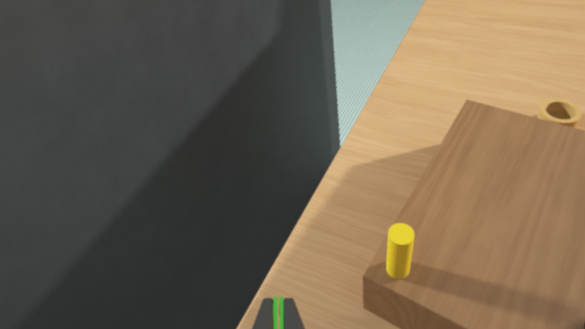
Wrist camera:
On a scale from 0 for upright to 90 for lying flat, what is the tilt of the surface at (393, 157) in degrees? 90
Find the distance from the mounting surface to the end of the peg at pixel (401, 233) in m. 0.038
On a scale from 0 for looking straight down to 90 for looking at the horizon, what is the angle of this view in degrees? 43
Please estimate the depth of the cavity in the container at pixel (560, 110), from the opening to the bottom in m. 0.011
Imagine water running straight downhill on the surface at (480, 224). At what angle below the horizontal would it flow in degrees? 0
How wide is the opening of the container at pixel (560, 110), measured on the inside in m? 0.023
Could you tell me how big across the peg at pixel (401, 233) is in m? 0.013
